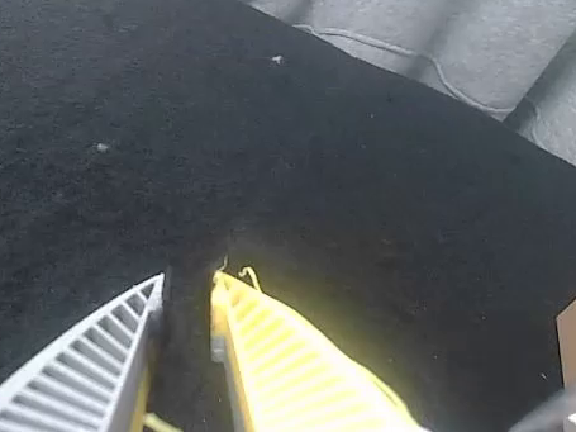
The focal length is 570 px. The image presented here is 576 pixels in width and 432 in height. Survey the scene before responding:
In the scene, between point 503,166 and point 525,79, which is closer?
point 503,166

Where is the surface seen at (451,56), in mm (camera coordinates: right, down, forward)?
(160, -157, 577)

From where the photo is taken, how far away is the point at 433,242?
317 millimetres

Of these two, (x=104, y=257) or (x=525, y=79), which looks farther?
(x=525, y=79)

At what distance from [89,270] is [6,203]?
0.047m

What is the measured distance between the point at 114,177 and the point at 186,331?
3.31 inches

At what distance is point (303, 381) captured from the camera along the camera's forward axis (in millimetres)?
101

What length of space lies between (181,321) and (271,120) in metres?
0.146

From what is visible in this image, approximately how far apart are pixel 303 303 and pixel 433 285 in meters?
0.075

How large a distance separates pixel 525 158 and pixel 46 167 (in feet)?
1.021

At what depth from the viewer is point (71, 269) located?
0.227m

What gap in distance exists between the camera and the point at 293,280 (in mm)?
265

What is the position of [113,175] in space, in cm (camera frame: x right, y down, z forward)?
(-8.3, -1.9, 26.6)

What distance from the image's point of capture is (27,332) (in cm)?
20.5

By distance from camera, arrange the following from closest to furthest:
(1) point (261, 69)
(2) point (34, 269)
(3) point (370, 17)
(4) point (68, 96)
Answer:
(2) point (34, 269)
(4) point (68, 96)
(1) point (261, 69)
(3) point (370, 17)

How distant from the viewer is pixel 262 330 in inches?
4.59

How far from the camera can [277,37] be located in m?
0.399

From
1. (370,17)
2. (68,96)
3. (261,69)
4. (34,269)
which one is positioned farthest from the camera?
(370,17)

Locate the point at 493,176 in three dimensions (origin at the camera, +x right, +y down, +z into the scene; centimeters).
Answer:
(12.9, -2.5, 37.8)

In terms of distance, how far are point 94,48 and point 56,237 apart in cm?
13.7

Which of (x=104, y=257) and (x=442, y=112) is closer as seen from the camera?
(x=104, y=257)

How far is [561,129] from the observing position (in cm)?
56.4

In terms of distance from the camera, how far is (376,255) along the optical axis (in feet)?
0.969
